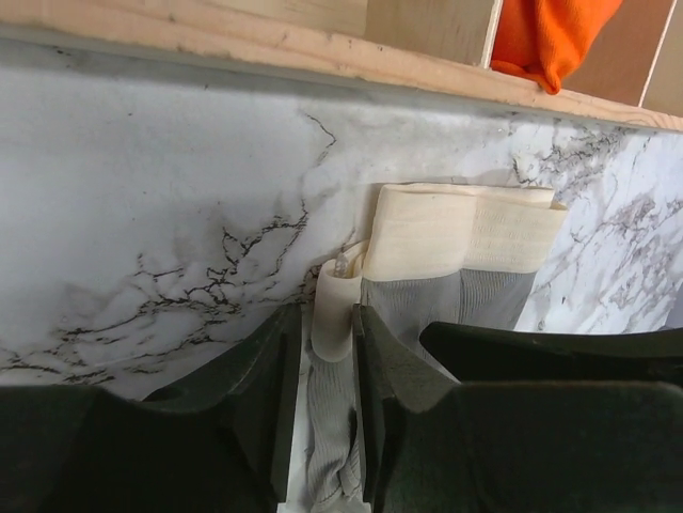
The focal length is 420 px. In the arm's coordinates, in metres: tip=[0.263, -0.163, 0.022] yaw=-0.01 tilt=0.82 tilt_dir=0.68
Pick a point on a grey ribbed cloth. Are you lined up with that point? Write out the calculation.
Grey ribbed cloth: pixel (475, 298)
Spot straight below the gripper: (317, 309)
Error right in the picture ≈ 0.091 m
Error up in the picture ≈ -0.022 m, ignoring height (the point only appears above the landing spot because of the viewpoint)
Picture right, in the arm's axes = (cos(yaw), sin(yaw)) = (cos(-0.01), sin(-0.01)) = (1.000, -0.010)
Picture up, in the arm's axes = (-sin(yaw), cos(yaw)) = (0.010, 1.000)
Move = error right × picture right + error up × picture up = 0.091 × (1.000, -0.010) + (-0.022) × (0.010, 1.000) = (0.091, -0.023) m
New position = tip + move = (0.263, -0.163) + (0.091, -0.023) = (0.354, -0.186) m
Length of the move = √(0.091² + (-0.023)²) = 0.094 m
Lined up (within 0.02 m)? 0.094 ≥ 0.02, so no
